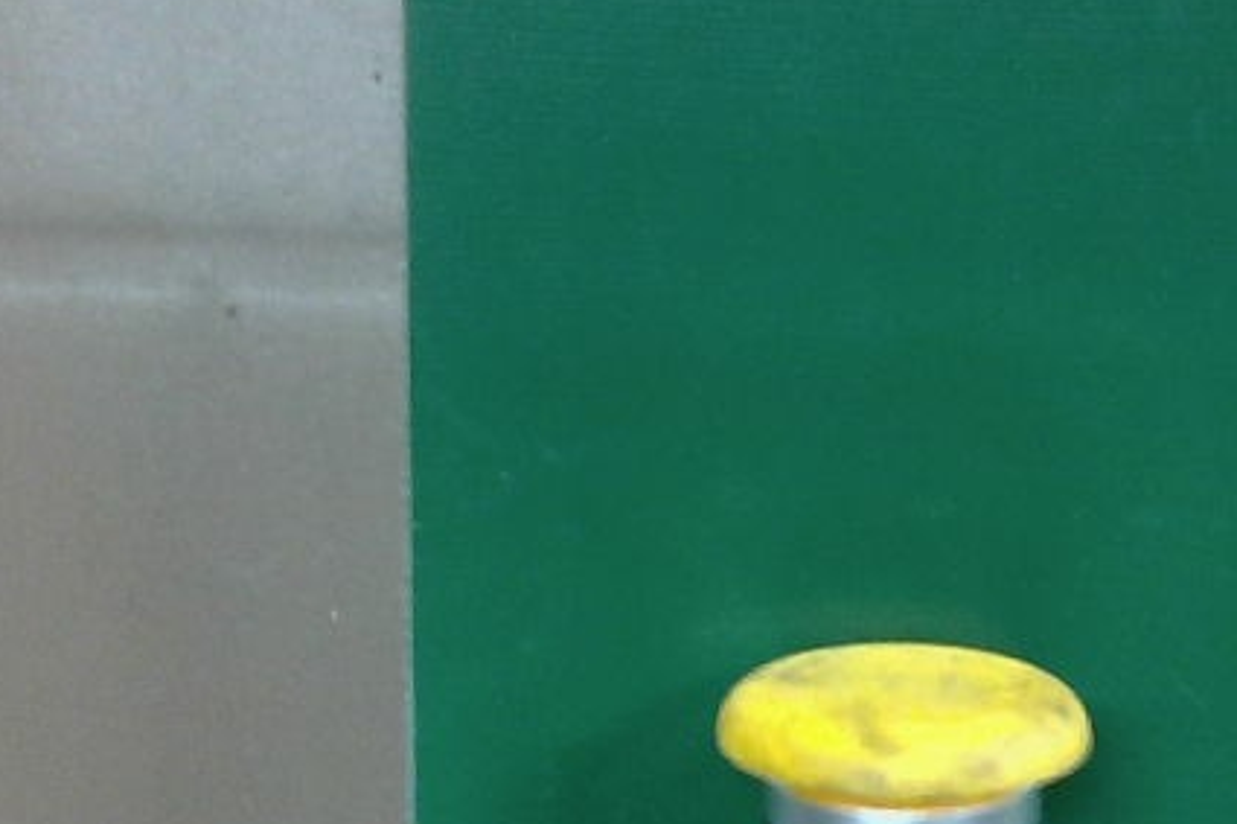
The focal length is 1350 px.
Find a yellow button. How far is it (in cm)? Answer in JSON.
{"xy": [892, 726], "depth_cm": 14.4}
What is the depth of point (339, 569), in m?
0.23
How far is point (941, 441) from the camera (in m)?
0.15
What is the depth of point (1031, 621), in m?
0.16
